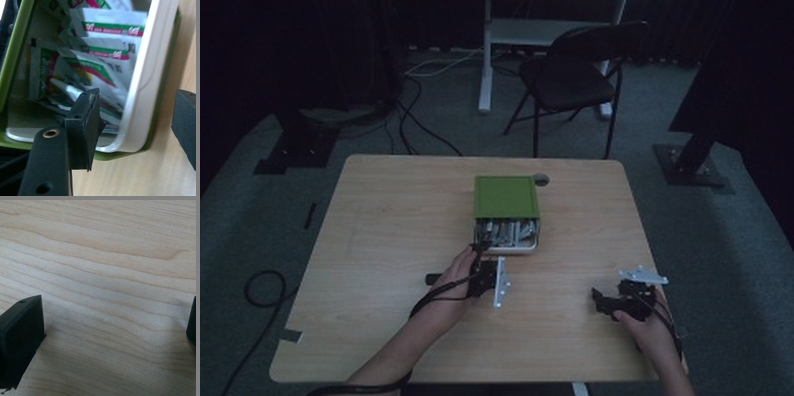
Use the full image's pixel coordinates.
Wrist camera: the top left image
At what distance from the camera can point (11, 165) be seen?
0.230 ft

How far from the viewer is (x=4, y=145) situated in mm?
99

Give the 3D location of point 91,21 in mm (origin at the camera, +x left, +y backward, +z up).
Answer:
(5, -141, 60)

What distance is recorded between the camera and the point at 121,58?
0.131 m

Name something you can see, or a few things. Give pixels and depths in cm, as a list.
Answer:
- paper sachets (103,78): 13.9 cm
- open green tin (0,101): 11.1 cm

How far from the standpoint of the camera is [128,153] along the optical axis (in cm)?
12.6

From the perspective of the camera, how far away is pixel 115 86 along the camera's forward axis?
0.136 metres

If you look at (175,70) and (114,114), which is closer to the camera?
(114,114)

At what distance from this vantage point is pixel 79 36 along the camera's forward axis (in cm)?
15.3

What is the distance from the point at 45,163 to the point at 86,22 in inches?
4.68

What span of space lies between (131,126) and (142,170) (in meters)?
0.085

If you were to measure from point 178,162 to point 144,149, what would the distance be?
0.106ft

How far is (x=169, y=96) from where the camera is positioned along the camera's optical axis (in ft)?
0.523

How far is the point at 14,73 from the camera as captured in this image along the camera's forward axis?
0.112m

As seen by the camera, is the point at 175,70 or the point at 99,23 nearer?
the point at 99,23

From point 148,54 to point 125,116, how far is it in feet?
0.137

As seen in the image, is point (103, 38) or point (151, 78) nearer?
point (151, 78)

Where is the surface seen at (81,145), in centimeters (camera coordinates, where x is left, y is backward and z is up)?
(0.7, -7.6, -2.0)
